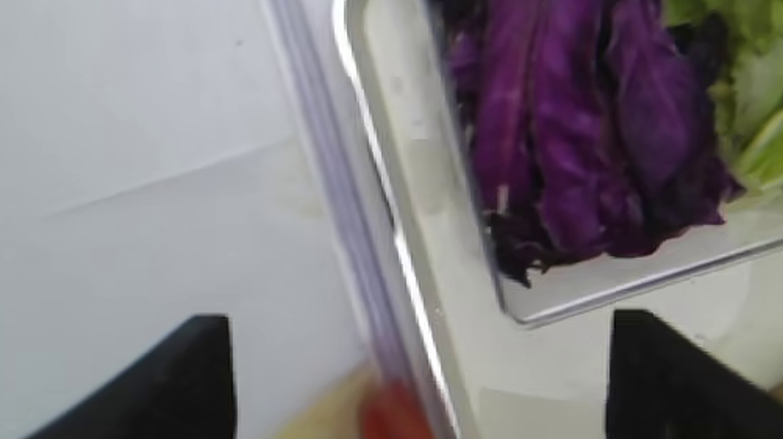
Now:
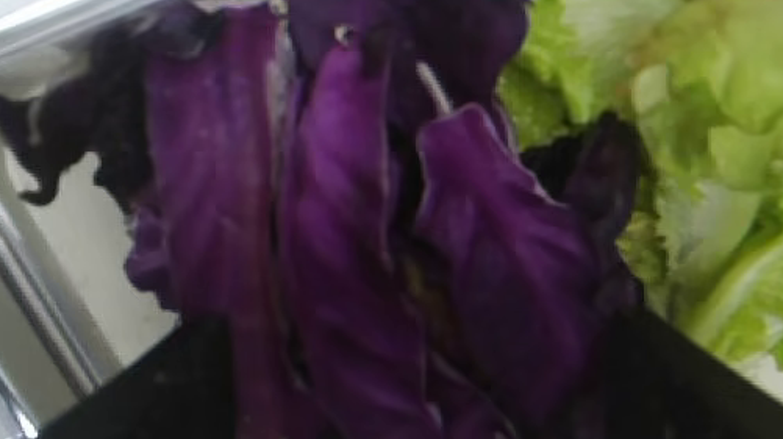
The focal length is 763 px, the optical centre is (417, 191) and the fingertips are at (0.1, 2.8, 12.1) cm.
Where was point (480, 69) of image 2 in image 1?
out of view
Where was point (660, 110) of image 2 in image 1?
out of view
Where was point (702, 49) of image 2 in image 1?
out of view
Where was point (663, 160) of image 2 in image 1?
[744, 29]
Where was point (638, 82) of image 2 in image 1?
out of view
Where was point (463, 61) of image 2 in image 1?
out of view
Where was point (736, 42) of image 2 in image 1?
out of view
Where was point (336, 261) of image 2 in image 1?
[561, 71]
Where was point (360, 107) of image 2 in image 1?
out of view
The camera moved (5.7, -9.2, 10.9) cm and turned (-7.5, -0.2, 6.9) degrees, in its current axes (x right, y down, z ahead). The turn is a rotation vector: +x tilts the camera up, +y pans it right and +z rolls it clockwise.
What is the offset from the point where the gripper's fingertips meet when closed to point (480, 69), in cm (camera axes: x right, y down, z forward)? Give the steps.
Match in image 1: out of view, so can't triangulate
Estimated depth ≈ 12.7 cm
Right of the camera = (x - centre x) · depth / focal length = (480 - 417) · 12.7 / 763 = 1.0 cm
Down from the camera = (y - centre y) · depth / focal length = (69 - 191) · 12.7 / 763 = -2.0 cm
Offset = (right, down, depth) - fingertips = (1.0, -2.0, 12.7) - (0.1, 2.8, 12.1) = (0.9, -4.8, 0.6) cm
Between the fingers? no
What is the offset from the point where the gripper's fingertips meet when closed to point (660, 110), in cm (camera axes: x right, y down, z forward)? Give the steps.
Match in image 1: out of view, so can't triangulate
Estimated depth ≈ 12.6 cm
Right of the camera = (x - centre x) · depth / focal length = (660 - 417) · 12.6 / 763 = 4.0 cm
Down from the camera = (y - centre y) · depth / focal length = (110 - 191) · 12.6 / 763 = -1.3 cm
Offset = (right, down, depth) - fingertips = (4.0, -1.3, 12.6) - (0.1, 2.8, 12.1) = (3.9, -4.1, 0.5) cm
Between the fingers? no
